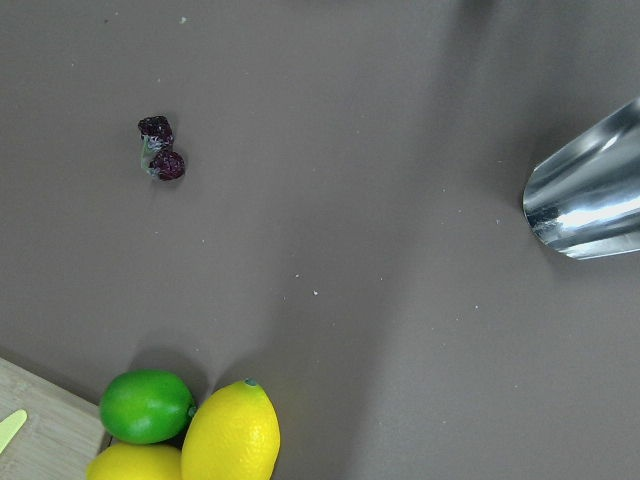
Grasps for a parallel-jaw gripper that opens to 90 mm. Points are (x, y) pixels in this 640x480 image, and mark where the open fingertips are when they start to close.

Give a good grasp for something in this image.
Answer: [[145, 102], [181, 202]]

